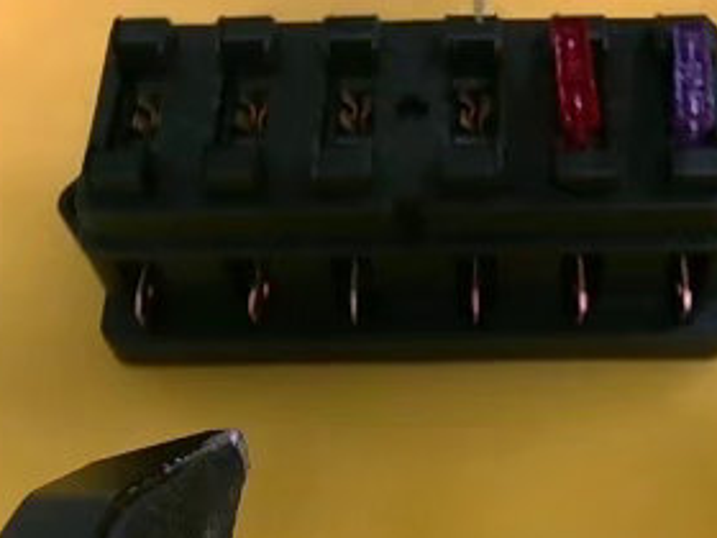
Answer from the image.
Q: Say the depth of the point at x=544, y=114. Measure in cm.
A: The camera is 13.9 cm from the point at x=544, y=114.
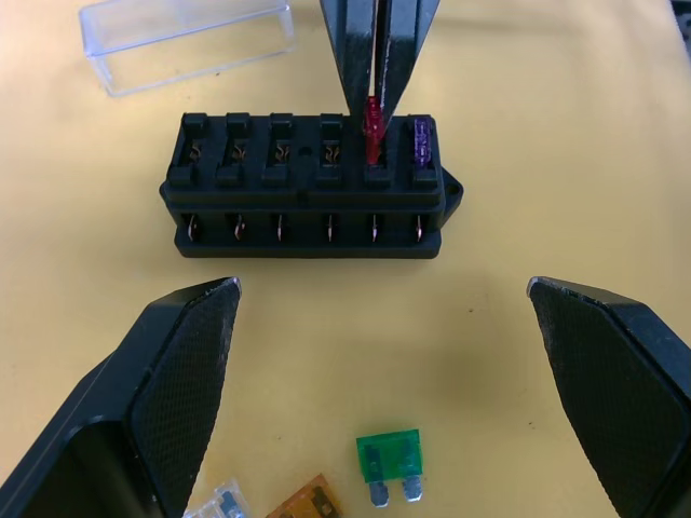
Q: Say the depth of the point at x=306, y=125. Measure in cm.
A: The camera is 13.7 cm from the point at x=306, y=125.
